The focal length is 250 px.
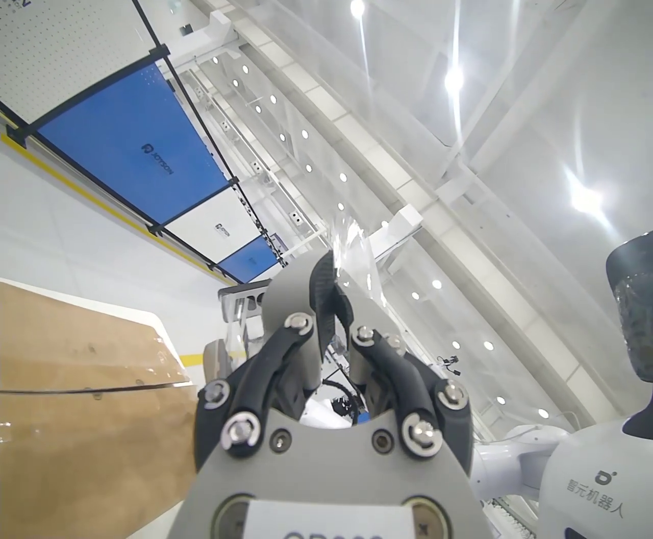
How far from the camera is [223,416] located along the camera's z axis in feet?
0.22

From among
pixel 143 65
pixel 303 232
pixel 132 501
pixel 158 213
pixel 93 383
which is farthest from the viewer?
pixel 303 232

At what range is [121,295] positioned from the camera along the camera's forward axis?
157.4 cm

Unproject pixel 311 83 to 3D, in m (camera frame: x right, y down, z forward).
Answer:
(-0.444, -3.817, 4.876)

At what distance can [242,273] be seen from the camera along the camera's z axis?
4.68m

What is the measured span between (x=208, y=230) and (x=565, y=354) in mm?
5656

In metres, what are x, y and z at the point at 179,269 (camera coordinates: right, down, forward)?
(-1.730, 0.001, 2.685)

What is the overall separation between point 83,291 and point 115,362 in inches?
61.60

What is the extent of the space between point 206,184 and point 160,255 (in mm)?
915

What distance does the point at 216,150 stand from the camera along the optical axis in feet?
7.98

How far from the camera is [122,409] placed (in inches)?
8.82

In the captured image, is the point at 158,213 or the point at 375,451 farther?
the point at 158,213

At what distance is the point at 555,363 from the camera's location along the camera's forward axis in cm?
355.5

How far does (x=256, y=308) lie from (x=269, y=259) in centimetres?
477.9

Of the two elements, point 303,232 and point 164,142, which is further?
point 303,232

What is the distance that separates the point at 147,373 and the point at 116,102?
2.32 meters

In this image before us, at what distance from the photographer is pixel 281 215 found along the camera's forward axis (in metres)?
6.98

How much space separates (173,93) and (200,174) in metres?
0.81

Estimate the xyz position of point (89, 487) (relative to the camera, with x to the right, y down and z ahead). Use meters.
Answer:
(-0.185, 0.164, 0.161)

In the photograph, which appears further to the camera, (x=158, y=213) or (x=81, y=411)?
(x=158, y=213)

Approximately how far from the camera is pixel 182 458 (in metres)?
0.26

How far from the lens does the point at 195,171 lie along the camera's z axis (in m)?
2.46

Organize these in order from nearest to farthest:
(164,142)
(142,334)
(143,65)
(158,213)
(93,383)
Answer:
(93,383)
(142,334)
(143,65)
(164,142)
(158,213)
